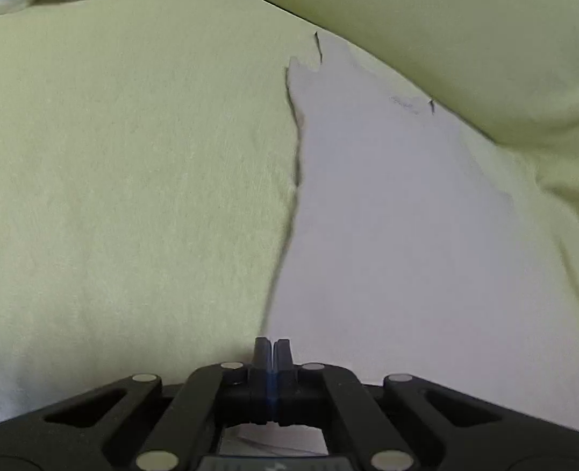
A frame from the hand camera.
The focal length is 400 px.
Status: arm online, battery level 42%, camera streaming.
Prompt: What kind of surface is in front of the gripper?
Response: It is a soft surface covered in pale green fabric, possibly a sofa or a bed.

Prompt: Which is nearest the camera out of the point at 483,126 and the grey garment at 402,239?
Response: grey garment at 402,239

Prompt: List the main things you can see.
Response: Black gripper, pale grey strappy garment, light green fabric cover

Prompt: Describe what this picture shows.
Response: A black gripper is at the bottom of the view, above a pale greyish garment with thin straps that is spread out on light green fabric.

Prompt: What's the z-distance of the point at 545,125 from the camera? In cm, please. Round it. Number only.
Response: 63

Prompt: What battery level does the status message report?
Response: The battery level is reported as 42%.

